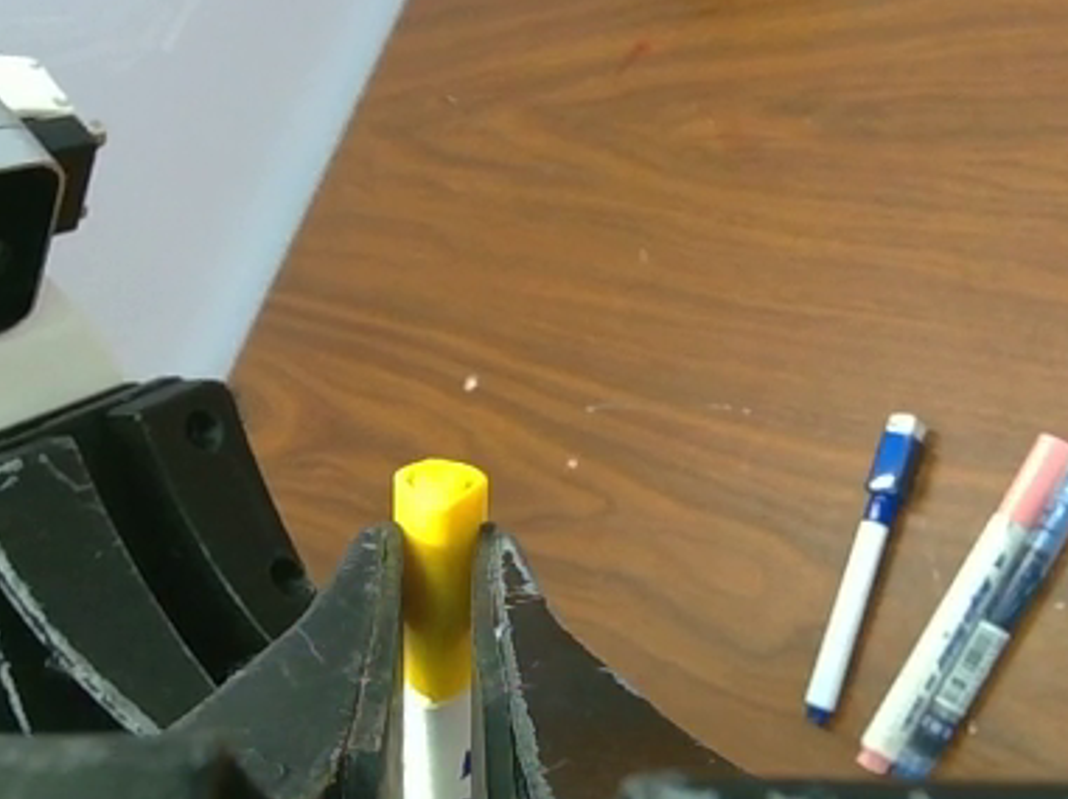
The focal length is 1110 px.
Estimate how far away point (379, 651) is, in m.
0.102
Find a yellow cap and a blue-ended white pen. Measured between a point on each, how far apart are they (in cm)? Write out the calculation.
Yellow cap: pixel (441, 494), depth: about 13.9 cm
Blue-ended white pen: pixel (904, 438), depth: about 38.1 cm
Difference across the image: about 15.9 cm
Depth difference = 38.1 - 13.9 = 24.2 cm
Total distance = sqrt(difference across the image^2 + depth difference^2) = sqrt(15.9^2 + 24.2^2) = 29.0 cm
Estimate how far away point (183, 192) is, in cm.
71.8
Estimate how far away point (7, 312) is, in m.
0.202
